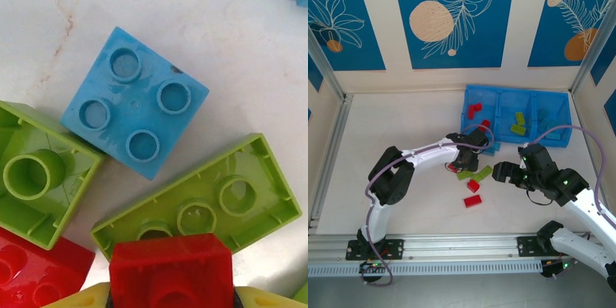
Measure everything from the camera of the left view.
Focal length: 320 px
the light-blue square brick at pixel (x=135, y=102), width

About 3.1 cm.

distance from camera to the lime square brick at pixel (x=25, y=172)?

About 9.5 cm.

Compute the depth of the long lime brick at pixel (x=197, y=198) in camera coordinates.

About 10.5 cm.

